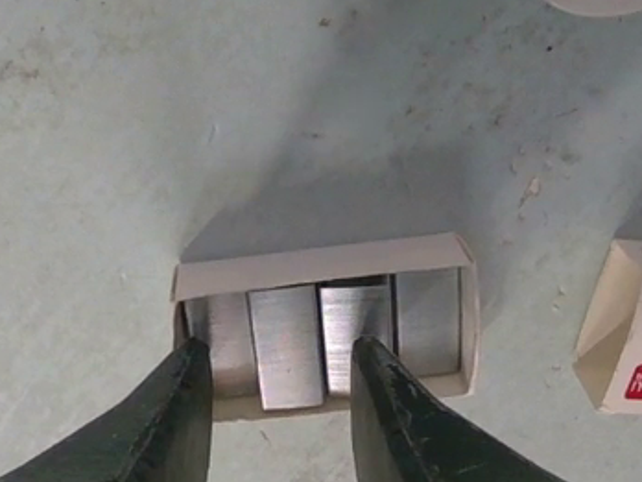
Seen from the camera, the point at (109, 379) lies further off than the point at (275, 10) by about 2.7 centimetres.
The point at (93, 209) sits 14.5 centimetres from the camera.
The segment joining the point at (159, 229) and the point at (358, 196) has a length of 3.8 centimetres.
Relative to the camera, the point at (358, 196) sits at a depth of 15.0 centimetres.
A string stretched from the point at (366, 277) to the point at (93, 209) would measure 5.2 centimetres.
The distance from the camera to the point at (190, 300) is 14.4 centimetres.
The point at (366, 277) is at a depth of 14.4 centimetres.
